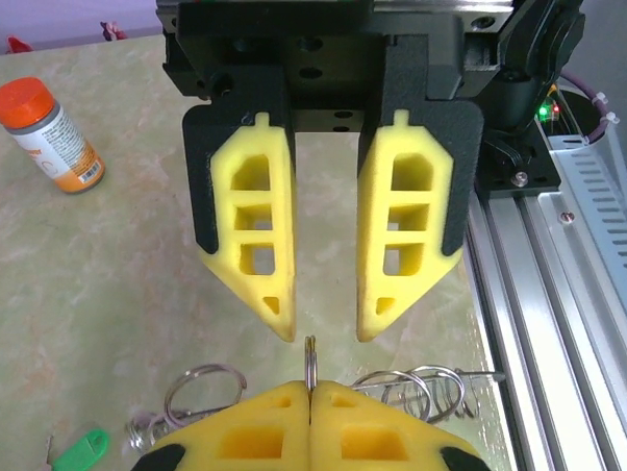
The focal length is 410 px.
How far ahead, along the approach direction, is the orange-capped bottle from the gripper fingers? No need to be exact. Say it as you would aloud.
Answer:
thirty-one centimetres
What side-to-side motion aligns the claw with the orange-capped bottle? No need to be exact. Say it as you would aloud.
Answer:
left by twenty-five centimetres
